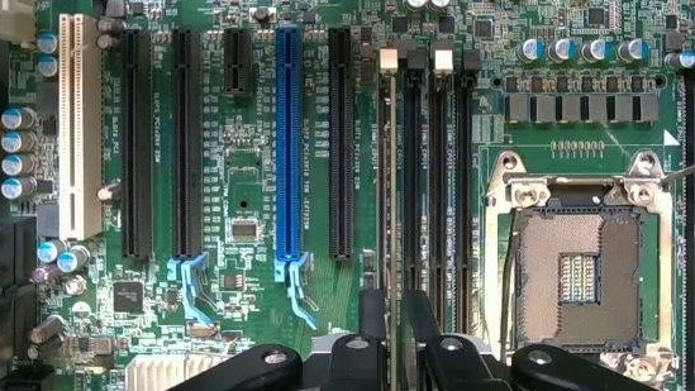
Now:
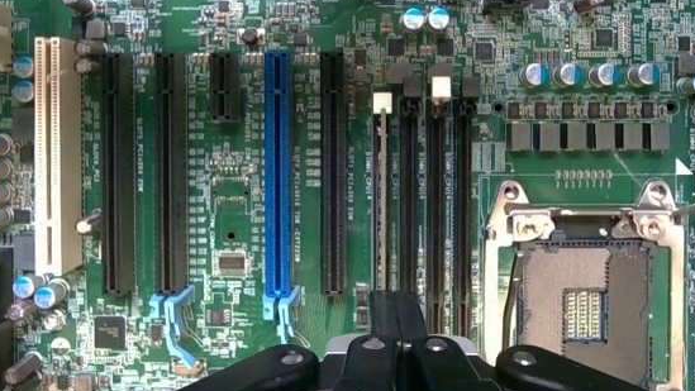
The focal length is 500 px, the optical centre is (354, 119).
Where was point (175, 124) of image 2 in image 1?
[191, 97]
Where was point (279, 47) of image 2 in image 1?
[289, 25]
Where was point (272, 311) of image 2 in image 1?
[283, 274]
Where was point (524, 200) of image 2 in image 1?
[522, 170]
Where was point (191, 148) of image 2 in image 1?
[206, 121]
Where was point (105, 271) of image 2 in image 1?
[125, 236]
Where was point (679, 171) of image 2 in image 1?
[667, 142]
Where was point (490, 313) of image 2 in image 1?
[490, 277]
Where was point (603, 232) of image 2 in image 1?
[596, 199]
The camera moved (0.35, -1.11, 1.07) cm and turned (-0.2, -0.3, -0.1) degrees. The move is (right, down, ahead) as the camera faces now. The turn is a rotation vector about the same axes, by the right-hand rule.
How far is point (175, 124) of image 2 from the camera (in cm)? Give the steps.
Same point in image 1: (191, 97)
Lens distortion: small
Without the rotation = (191, 97) rotated by (0.2, 0.3, 0.1) degrees = (194, 95)
Shift in y = 95 - 124 = -29 px
Pixels from centre = 95 - 119 = -24 px
Depth = (focal length * move down - pixels from centre * move ahead) / shift = (500 * (-1.11) - (-24) * 1.07) / (-29) = (-555 - (-25.68)) / (-29) = -529.32 / (-29) = 18.3 cm
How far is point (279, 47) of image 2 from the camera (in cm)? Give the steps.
Same point in image 1: (289, 25)
Lens distortion: small
Without the rotation = (289, 25) rotated by (0.2, 0.3, 0.1) degrees = (292, 23)
Shift in y = 23 - 47 = -24 px
Pixels from centre = 23 - 119 = -96 px
Depth = (focal length * move down - pixels from centre * move ahead) / shift = (500 * (-1.11) - (-96) * 1.07) / (-24) = (-555 - (-102.72)) / (-24) = -452.28 / (-24) = 18.8 cm
